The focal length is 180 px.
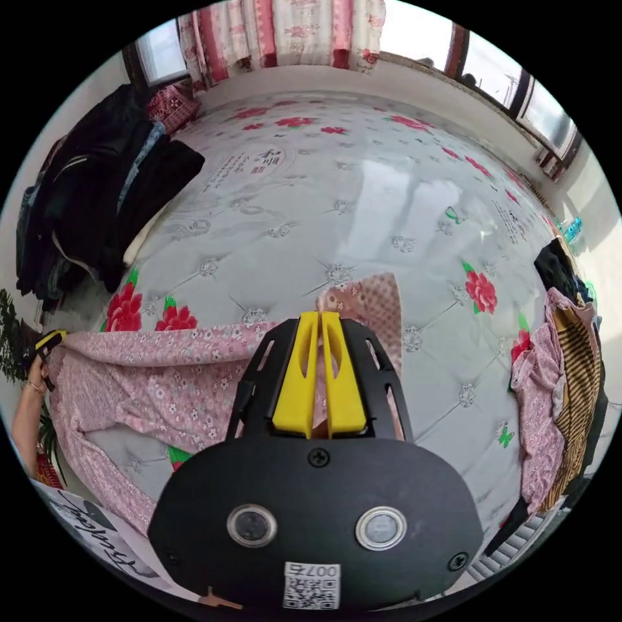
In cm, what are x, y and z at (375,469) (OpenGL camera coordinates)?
(1.9, -4.4, -4.0)

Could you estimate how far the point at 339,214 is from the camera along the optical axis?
0.902ft

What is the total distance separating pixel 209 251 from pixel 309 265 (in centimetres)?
17.2

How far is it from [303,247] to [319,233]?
36mm

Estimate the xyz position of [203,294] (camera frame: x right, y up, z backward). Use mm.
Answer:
(-160, 34, -242)

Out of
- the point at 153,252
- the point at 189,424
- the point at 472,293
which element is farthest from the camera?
the point at 153,252

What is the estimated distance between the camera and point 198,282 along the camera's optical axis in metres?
0.249

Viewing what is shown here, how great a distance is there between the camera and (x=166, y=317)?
23.5 centimetres

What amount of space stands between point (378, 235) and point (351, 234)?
0.044m

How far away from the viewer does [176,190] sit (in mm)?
287

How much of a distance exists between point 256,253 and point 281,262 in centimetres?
4.4

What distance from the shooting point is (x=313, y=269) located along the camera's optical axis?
245 millimetres

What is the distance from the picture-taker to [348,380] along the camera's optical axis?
0.241ft

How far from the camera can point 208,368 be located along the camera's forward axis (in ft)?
0.674

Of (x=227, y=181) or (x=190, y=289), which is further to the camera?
(x=227, y=181)

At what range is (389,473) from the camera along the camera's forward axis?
38 millimetres

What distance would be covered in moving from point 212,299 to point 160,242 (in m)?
0.223

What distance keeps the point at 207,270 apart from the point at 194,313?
7.1cm

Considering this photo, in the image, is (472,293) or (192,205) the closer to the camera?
(472,293)

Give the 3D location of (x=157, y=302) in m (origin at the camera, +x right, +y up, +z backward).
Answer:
(-0.263, 0.026, -0.244)

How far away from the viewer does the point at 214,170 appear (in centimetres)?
35.2

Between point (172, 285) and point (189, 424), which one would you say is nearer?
point (189, 424)

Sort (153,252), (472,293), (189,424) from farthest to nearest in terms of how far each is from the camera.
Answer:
(153,252) → (472,293) → (189,424)
